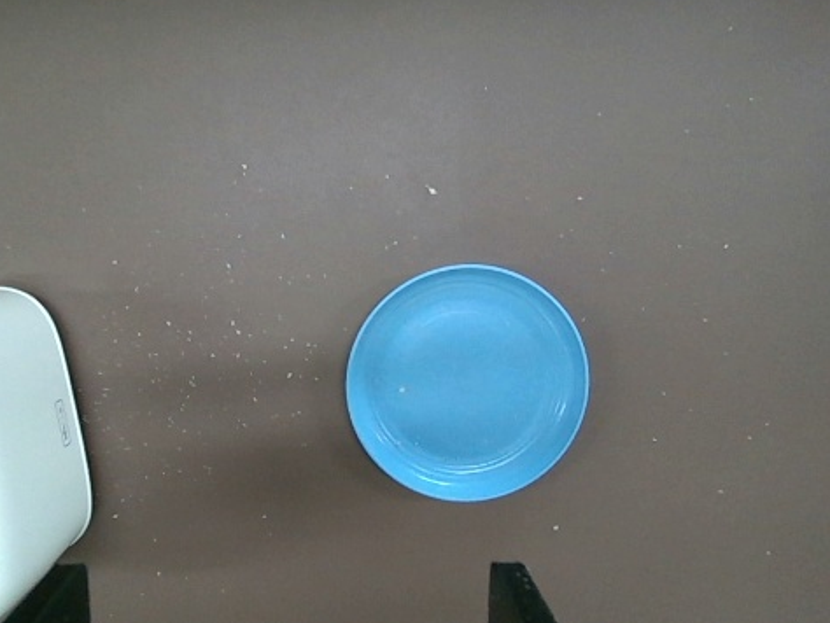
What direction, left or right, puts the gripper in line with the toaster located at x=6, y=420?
left
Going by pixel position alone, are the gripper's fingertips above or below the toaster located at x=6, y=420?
below
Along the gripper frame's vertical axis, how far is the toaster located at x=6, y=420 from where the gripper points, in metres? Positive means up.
-0.031
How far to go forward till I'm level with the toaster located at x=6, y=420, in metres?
0.288
